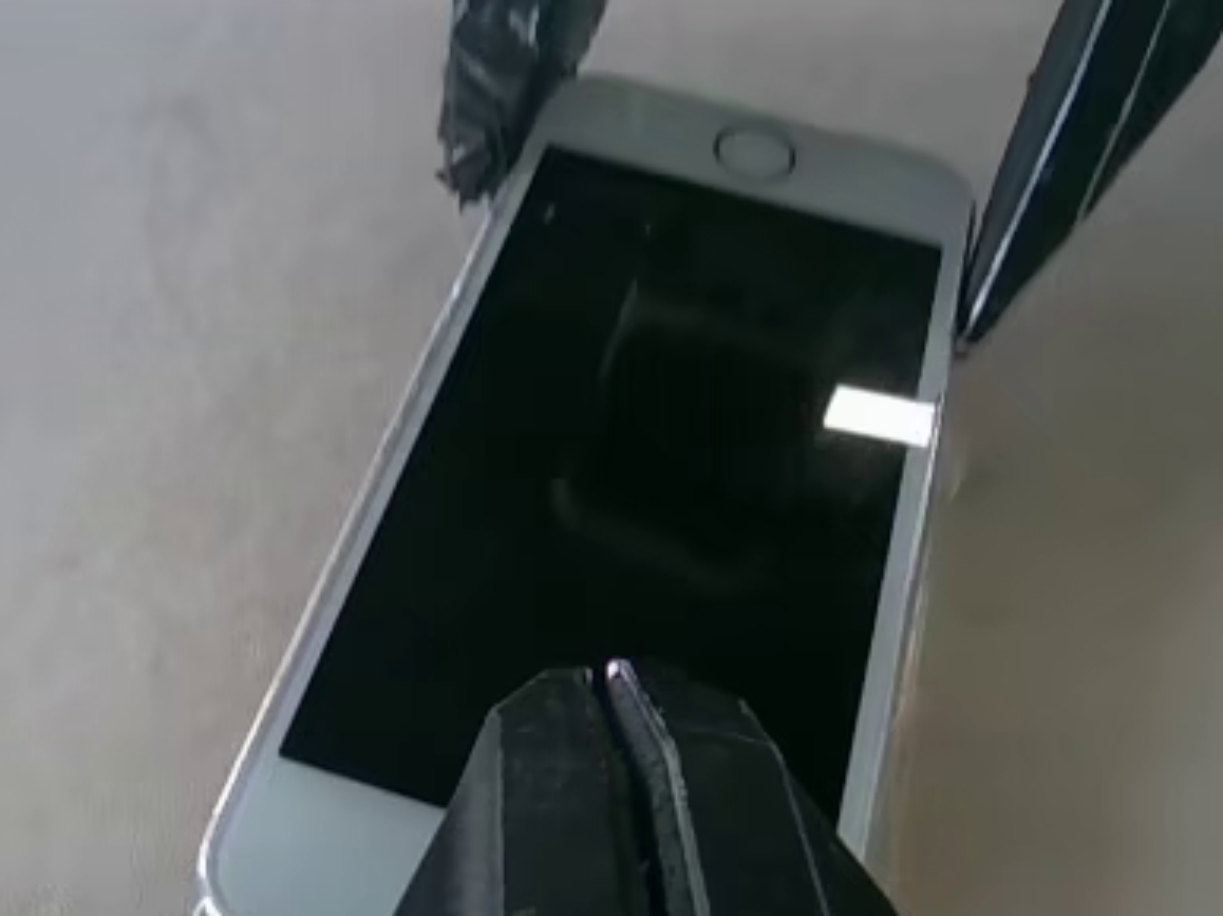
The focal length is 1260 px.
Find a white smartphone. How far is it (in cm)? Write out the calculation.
Location: (657, 454)
Edge pixels: (378, 457), (897, 686)
Size in the image = √((897 - 378)² + (686 - 457)²) = 567 px
Physical size ≈ 5.6 cm
Distance from the camera = focal length × physical size / size in the image = 1260 × 5.6 / 567 = 12.4 cm
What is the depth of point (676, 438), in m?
0.127
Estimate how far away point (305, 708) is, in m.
0.119
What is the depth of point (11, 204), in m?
0.182
